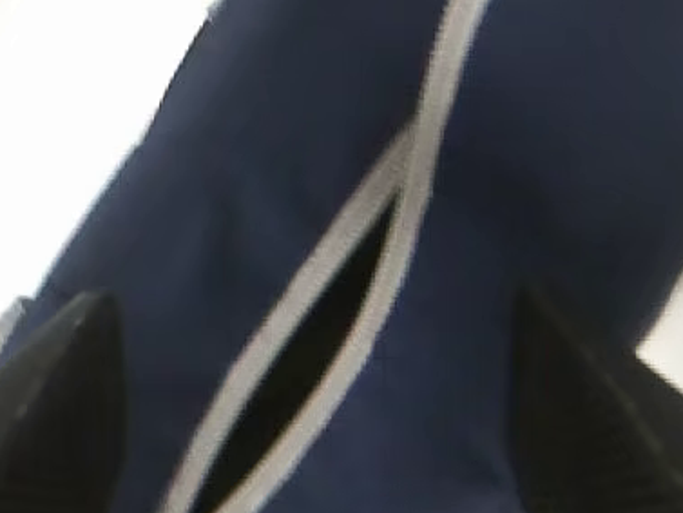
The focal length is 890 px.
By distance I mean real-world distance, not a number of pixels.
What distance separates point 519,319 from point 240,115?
0.048 meters

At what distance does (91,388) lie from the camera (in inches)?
4.09

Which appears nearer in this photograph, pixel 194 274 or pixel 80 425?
pixel 80 425

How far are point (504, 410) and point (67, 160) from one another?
0.355 meters

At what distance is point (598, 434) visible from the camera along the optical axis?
91 mm

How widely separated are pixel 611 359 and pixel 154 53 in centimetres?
36.1

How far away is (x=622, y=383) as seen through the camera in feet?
0.309

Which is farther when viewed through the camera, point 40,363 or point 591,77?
point 591,77

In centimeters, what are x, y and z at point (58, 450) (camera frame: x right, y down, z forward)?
(-2.9, 2.0, 9.5)

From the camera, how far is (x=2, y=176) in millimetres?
457

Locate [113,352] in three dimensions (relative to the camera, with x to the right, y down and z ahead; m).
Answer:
(-0.029, 0.012, 0.114)

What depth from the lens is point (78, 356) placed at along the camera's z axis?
0.329 ft

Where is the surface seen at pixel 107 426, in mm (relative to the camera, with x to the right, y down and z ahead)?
(-29, 21, 112)

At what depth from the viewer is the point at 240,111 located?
0.410ft

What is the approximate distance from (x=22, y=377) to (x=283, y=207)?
0.045 metres

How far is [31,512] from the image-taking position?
0.287 feet

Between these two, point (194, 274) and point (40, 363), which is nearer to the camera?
point (40, 363)

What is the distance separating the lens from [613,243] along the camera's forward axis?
12.7 cm

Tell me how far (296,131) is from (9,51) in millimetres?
386

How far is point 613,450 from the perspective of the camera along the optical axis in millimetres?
88
